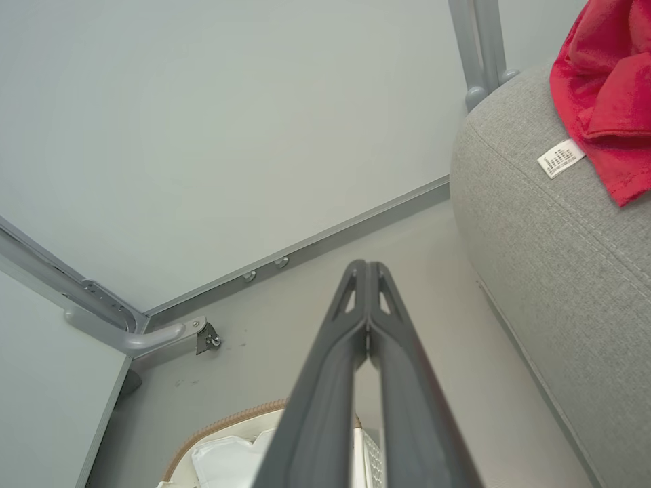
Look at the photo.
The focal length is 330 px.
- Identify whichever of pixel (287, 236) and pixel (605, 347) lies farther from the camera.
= pixel (287, 236)
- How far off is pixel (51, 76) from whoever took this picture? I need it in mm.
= 554
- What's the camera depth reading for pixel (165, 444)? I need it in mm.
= 688
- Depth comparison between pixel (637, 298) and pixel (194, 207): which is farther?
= pixel (194, 207)
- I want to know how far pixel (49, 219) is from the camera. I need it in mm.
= 722
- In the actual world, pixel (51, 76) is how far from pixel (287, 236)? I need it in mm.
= 498
